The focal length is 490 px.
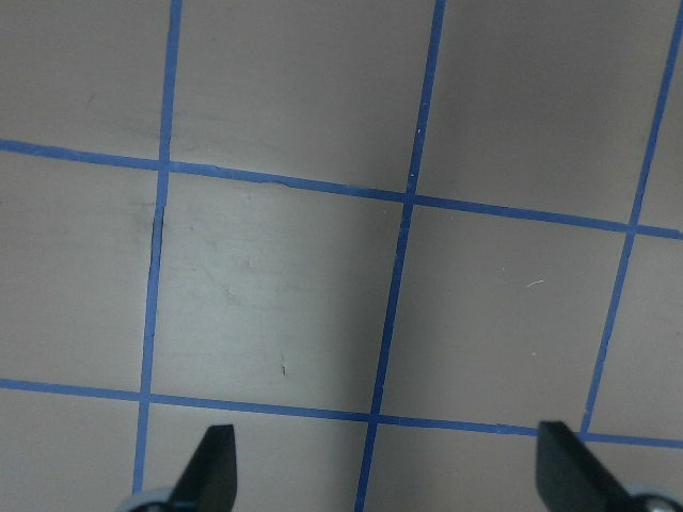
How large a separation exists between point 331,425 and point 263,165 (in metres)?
0.282

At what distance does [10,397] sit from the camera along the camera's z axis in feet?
1.635

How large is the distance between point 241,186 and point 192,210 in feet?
0.176

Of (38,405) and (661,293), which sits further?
(661,293)

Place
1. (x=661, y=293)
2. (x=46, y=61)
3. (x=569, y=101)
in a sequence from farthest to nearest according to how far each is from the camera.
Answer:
1. (x=661, y=293)
2. (x=569, y=101)
3. (x=46, y=61)

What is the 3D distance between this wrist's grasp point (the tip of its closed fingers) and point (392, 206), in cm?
35.4

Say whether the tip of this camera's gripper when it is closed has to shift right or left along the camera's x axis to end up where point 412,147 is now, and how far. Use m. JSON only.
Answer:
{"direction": "right", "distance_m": 0.054}

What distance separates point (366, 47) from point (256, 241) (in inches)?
8.45

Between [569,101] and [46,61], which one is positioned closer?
[46,61]

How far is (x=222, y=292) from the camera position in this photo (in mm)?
498

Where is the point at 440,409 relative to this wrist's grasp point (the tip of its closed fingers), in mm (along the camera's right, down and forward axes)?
(91, 110, 378)

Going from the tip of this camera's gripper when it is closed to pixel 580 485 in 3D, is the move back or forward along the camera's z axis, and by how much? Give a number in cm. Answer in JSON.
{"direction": "back", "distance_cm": 4.2}

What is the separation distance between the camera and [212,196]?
1.576ft

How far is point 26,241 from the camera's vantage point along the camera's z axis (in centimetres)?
47.3

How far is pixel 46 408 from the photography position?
503 millimetres

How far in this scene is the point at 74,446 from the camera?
513 millimetres

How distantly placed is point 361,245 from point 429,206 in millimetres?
80

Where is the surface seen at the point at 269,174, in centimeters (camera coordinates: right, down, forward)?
(-7.5, -7.9, 48.1)

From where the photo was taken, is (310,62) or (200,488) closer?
(200,488)

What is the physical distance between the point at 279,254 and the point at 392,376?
177 mm

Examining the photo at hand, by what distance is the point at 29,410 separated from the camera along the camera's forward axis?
50.2 cm

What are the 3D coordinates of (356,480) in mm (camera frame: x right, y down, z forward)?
(12, 249, 545)

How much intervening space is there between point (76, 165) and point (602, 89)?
0.518 meters

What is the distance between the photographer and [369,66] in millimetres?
471

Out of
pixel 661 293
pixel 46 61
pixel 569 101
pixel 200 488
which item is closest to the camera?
pixel 200 488

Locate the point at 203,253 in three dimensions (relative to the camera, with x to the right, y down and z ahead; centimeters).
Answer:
(-14.2, -0.2, 48.9)

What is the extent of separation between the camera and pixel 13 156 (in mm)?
459
